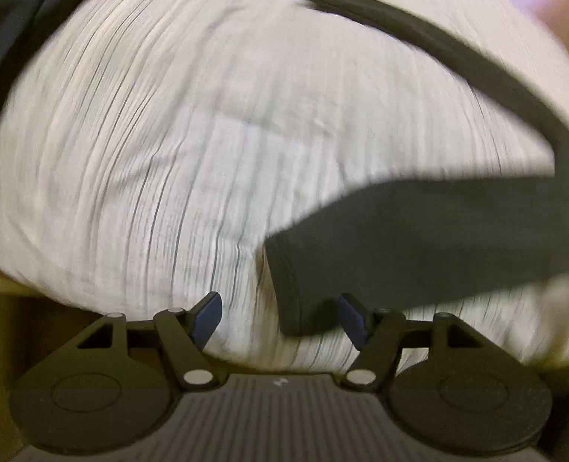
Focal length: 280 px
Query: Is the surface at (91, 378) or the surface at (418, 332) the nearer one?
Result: the surface at (91, 378)
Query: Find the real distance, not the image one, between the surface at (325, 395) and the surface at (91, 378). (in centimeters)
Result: 5.9 centimeters
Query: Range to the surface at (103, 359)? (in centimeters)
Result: 6.0 centimeters
